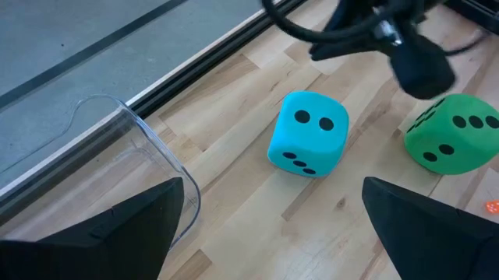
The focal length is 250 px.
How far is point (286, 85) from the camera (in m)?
0.40
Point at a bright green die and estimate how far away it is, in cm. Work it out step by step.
Pixel: (451, 140)
Opposite edges: (451, 95), (451, 173)
Apparent size = 173 - 95 = 78 px
Actual size ≈ 10.2 cm
Distance from the camera = focal length × actual size / apparent size = 250 × 10.2 / 78 = 32.7 cm
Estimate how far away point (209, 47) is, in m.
0.40
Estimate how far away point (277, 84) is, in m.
0.40
